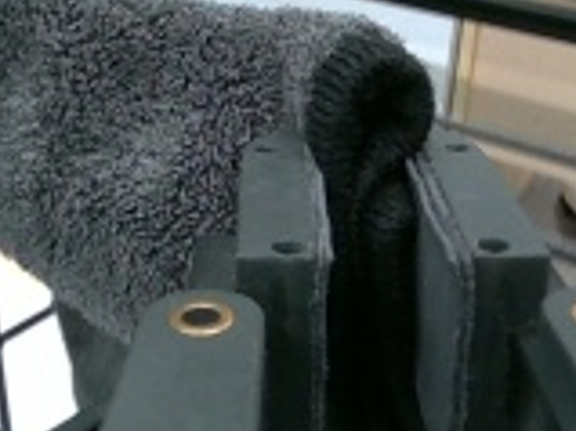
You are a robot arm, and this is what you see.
ok so pixel (x=338, y=186) and pixel (x=302, y=302), which one is further away from the camera in this shot
pixel (x=338, y=186)

For this image, determine the depth of pixel (x=483, y=182).
9.4cm

Say how far pixel (x=483, y=182) is from pixel (x=342, y=197).
1.7cm

How far off is pixel (x=233, y=146) from whoever took this picture?
10.9cm

Next, the distance between pixel (x=338, y=186) and pixel (x=233, y=146).
1.8cm

